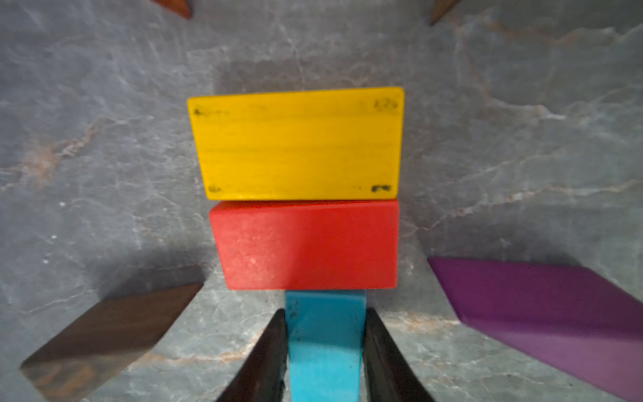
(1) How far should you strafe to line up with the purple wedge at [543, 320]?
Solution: Looks like 6.2 cm to the right.
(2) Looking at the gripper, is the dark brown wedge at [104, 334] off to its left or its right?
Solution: Left!
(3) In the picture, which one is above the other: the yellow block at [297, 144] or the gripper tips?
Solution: In the picture, the yellow block at [297, 144] is above the gripper tips.
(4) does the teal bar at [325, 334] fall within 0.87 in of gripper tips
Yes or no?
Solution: Yes.
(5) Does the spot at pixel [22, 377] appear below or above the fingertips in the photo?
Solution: The spot at pixel [22, 377] appears below the fingertips in the photo.
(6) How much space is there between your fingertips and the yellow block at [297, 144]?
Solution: Around 7.2 cm to the yellow block at [297, 144].
